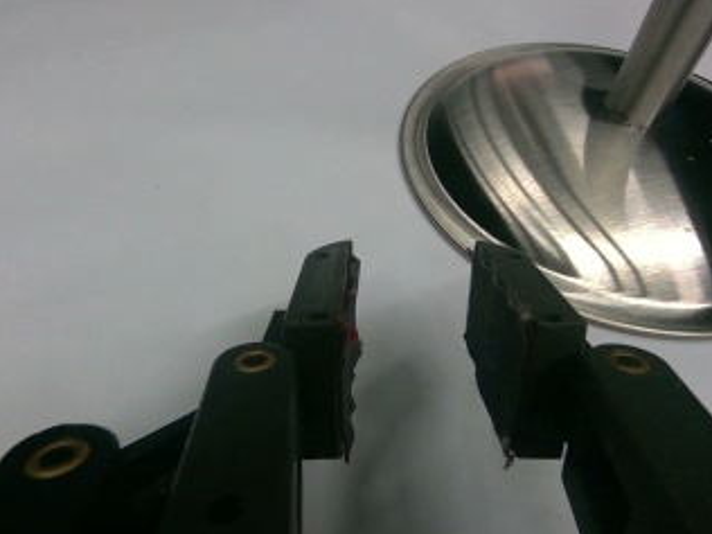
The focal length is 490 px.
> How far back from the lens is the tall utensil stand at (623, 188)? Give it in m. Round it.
About 0.16 meters
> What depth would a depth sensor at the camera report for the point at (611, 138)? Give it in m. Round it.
About 0.18 meters
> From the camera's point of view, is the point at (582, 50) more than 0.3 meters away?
No
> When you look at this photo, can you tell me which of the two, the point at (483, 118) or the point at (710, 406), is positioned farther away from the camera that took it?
The point at (483, 118)
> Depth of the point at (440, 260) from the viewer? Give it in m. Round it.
About 0.15 meters
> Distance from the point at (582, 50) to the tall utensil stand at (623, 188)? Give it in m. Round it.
About 0.09 meters
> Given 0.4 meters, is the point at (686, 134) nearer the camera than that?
Yes
